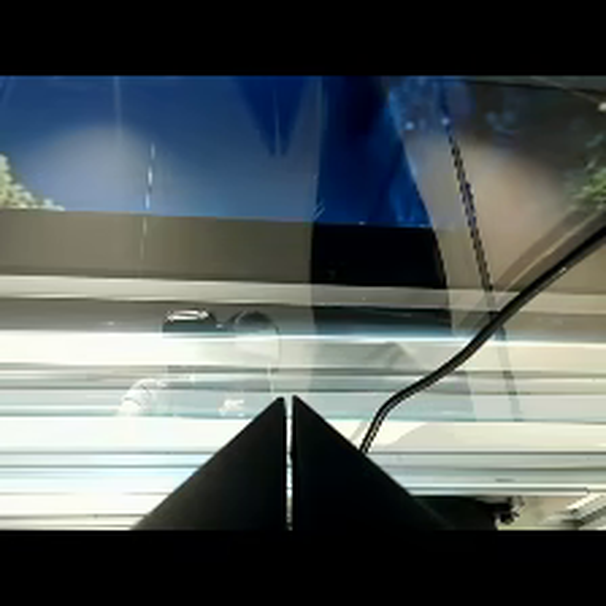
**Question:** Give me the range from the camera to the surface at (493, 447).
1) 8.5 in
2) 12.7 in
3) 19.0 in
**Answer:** 3

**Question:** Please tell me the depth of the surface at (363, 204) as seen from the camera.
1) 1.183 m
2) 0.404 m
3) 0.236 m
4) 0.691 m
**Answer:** 2

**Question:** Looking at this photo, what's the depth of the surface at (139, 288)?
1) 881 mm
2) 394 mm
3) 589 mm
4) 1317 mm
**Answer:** 2

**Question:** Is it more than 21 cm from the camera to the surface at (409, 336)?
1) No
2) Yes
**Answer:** 2

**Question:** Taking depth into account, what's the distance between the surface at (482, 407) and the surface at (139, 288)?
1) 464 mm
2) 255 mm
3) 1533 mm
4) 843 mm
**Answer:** 2

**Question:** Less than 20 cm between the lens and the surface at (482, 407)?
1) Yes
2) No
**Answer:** 2

